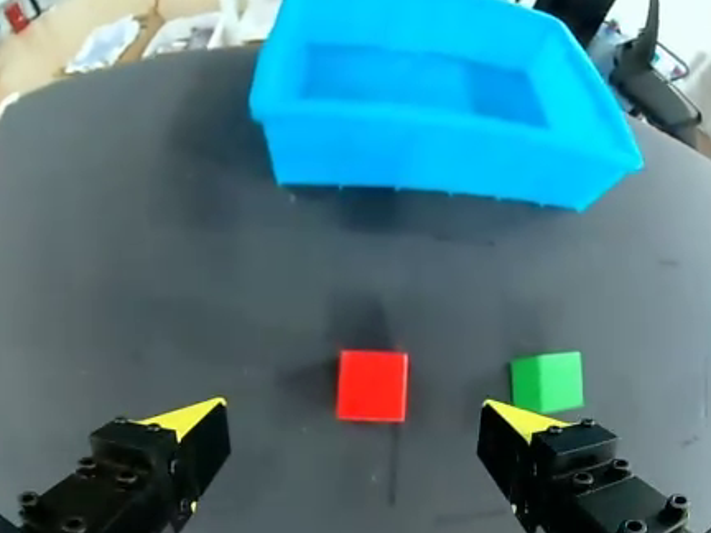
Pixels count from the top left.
**Find the distance between the green cube @ x=547, y=382 and the camera. Give it in millimeters. Roughly is fine. Use a full sentence.**
The green cube @ x=547, y=382 appears at a camera distance of 150 millimetres.

**How wide do my fingers need to spread to hold the red cube @ x=372, y=385 in millimeters? Roughly is fine. Use a full sentence.**
The width across the red cube @ x=372, y=385 works out to 31 millimetres.

**Compute the depth of the red cube @ x=372, y=385 in camera coordinates. Give it in millimeters. Roughly is fine. Use a full sentence.**
From the viewpoint of this photo, the red cube @ x=372, y=385 is 145 millimetres away.

